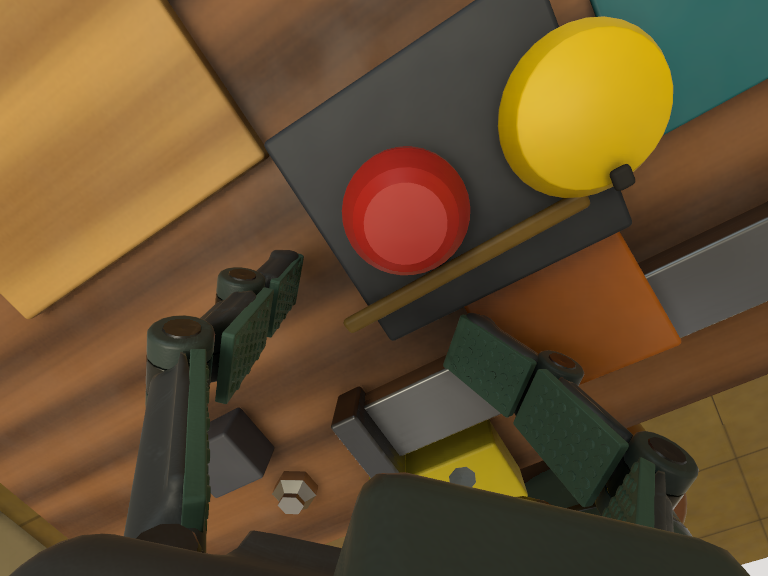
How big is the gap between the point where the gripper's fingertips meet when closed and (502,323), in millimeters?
41

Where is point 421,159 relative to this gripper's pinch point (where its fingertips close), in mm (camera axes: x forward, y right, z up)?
(-43, 4, 54)

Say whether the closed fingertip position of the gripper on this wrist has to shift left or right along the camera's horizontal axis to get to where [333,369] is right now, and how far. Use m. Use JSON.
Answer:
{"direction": "left", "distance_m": 0.036}

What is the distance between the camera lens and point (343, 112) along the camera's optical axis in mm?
136

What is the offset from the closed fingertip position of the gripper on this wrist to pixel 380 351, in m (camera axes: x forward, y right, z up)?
(0.051, -0.010, -0.021)

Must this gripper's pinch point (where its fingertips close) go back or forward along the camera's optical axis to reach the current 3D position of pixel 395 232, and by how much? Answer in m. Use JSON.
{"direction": "back", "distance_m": 0.042}

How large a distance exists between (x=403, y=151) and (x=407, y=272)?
0.129ft

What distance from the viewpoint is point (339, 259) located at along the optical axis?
0.513 feet

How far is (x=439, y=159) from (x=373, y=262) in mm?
40

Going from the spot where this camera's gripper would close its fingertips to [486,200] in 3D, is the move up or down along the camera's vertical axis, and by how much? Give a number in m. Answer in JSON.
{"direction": "up", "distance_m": 0.044}

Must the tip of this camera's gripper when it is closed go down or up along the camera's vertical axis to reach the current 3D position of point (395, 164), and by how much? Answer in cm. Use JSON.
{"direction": "up", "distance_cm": 5.2}

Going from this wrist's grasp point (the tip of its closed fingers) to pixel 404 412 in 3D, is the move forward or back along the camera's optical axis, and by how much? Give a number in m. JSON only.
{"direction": "forward", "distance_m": 0.049}

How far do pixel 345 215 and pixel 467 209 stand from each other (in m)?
0.041

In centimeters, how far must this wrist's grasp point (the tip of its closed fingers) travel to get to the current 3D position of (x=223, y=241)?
10.0

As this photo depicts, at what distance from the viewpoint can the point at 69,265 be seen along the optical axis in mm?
202

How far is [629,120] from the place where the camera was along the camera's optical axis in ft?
0.385

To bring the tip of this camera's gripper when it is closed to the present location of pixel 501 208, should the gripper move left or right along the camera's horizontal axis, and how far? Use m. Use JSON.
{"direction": "right", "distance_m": 0.034}

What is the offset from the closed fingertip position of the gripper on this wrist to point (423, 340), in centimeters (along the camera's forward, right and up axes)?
(4.7, 1.3, -1.4)

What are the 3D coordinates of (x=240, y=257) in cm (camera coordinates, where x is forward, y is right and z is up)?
(20.6, -7.2, 1.5)

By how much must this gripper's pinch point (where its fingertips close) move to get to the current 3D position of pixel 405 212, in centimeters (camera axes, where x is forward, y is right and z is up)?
(-4.5, -0.1, 3.7)
